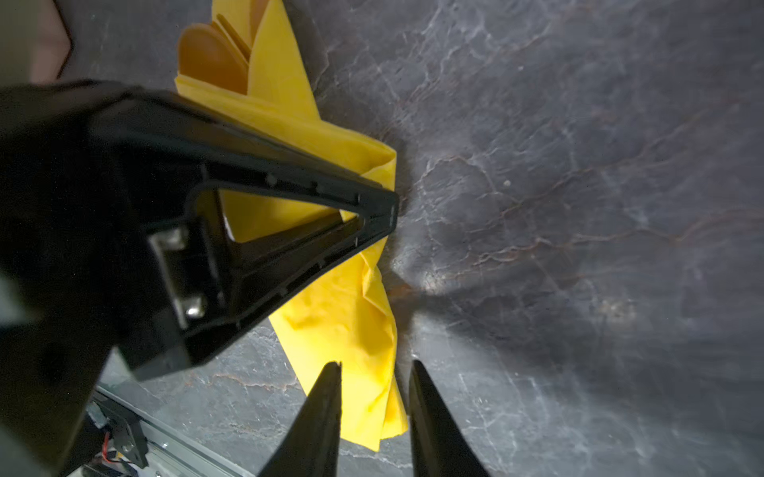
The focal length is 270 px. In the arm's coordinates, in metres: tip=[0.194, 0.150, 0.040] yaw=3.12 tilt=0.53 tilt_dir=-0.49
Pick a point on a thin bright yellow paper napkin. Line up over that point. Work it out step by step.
Thin bright yellow paper napkin: pixel (335, 323)
Where the gripper would land: (403, 333)
Offset right in the image ≈ -0.030 m
Offset up in the image ≈ 0.001 m
Image right, in the arm's axes = (cos(yaw), sin(yaw)) = (cos(3.12), sin(3.12)) = (-1.000, 0.022)
Image up, in the arm's axes = (-sin(yaw), cos(yaw)) = (-0.022, -1.000)
Move = offset right · image right + offset up · image up = -0.030 · (-1.000, 0.022) + 0.001 · (-0.022, -1.000) = (0.030, -0.002) m
New position = tip + move = (0.194, 0.150) + (0.030, -0.002) = (0.224, 0.148) m
Length of the move = √(0.030² + (-0.002)²) = 0.030 m
Lined up to begin with (within 0.02 m)? 0.030 ≥ 0.02, so no
